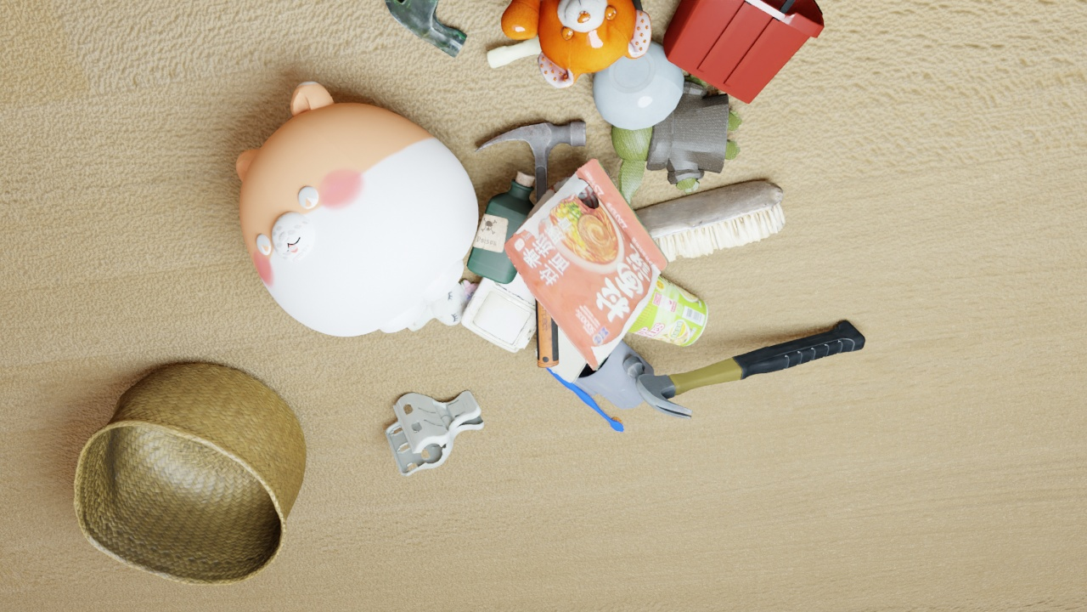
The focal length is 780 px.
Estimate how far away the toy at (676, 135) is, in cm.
92.9
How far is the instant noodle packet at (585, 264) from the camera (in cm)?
86.4
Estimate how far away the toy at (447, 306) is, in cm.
109.0
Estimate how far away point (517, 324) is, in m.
1.029
